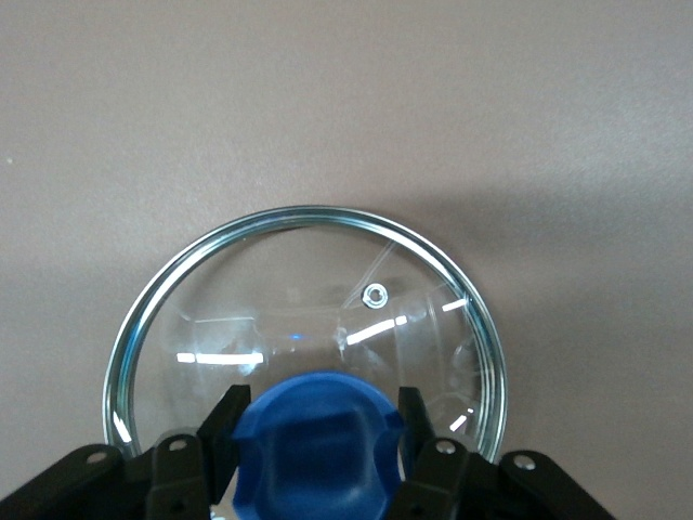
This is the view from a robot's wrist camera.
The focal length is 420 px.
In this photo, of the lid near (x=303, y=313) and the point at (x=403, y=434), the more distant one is the lid near (x=303, y=313).
